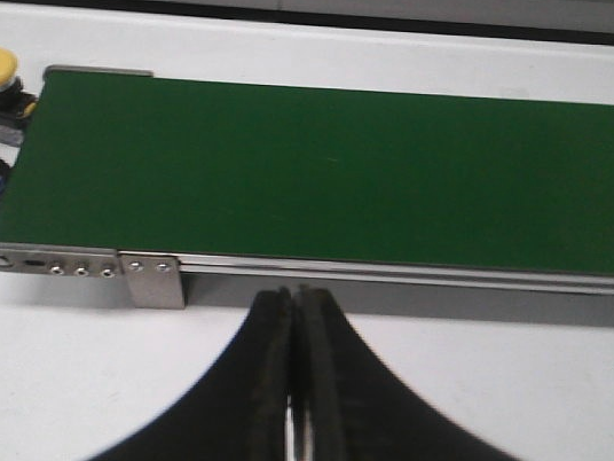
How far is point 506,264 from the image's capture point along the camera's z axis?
348 millimetres

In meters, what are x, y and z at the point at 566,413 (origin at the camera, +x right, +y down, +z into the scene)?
(0.165, 0.116, 0.373)

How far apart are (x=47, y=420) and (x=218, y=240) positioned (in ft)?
0.477

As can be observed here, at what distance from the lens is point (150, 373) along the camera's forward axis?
35.8cm

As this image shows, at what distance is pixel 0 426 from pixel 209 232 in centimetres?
16.4

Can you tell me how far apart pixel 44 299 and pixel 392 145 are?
0.850 feet

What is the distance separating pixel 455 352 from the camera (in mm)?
388

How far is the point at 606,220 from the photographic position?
1.227 feet

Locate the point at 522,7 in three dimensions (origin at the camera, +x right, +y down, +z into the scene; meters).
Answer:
(0.215, -0.222, 0.558)

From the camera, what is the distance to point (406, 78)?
21.07 inches

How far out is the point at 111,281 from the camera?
390mm

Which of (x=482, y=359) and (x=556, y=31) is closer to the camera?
(x=482, y=359)

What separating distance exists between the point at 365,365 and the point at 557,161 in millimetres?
360

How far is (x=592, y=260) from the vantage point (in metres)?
0.356

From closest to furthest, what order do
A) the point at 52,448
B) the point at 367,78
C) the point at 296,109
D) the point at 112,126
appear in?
1. the point at 52,448
2. the point at 112,126
3. the point at 296,109
4. the point at 367,78

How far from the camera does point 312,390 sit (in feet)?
0.280

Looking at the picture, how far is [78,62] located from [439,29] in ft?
1.186

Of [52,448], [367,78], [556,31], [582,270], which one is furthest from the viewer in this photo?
[556,31]

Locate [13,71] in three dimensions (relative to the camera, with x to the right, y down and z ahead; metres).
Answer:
(-0.209, -0.113, 0.392)

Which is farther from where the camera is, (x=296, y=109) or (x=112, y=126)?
(x=296, y=109)

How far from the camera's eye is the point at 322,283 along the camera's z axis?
0.407 m

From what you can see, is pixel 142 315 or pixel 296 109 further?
pixel 296 109

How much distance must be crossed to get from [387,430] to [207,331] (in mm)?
319
